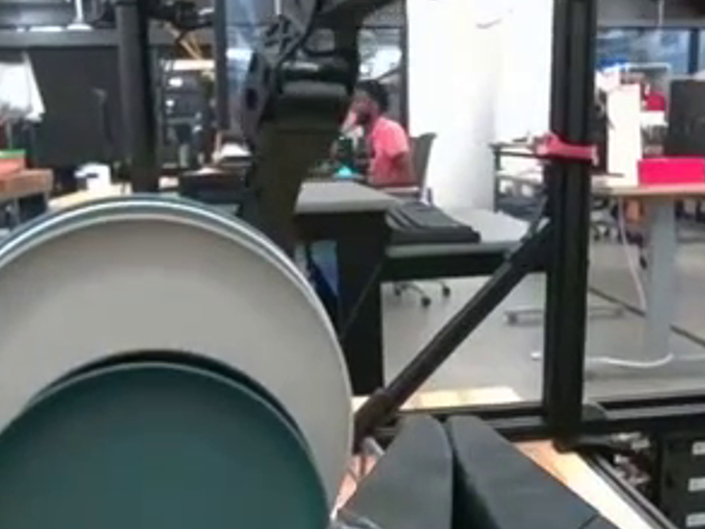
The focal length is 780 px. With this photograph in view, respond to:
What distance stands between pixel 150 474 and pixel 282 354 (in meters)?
0.106

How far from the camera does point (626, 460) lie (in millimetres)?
826

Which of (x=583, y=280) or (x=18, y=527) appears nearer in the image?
(x=18, y=527)

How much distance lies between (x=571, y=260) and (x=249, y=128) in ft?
1.142

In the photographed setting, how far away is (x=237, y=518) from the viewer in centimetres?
41.8

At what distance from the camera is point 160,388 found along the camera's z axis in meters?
0.416

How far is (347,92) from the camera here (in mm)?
649

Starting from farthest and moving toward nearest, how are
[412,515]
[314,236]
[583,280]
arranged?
[314,236], [583,280], [412,515]

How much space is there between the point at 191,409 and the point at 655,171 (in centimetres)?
297.7

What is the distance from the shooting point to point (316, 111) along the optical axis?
64.4 cm

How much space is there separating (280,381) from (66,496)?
0.447ft

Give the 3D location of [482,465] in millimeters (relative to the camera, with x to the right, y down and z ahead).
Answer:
(15, 23, 87)

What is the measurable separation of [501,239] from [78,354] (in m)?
0.986

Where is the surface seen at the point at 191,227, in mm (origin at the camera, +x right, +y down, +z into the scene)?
(-94, -21, 464)

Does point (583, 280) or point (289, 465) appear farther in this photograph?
point (583, 280)

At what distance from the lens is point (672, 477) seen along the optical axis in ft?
2.722

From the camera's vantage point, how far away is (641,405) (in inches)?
33.83

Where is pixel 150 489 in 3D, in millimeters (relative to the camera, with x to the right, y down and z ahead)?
(-107, 119, 409)

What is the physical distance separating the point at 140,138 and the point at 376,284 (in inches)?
17.51

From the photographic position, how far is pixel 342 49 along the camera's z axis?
63.3cm

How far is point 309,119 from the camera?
648 mm

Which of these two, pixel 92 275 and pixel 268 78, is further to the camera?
pixel 268 78

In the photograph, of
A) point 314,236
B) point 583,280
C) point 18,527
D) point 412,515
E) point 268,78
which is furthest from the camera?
point 314,236
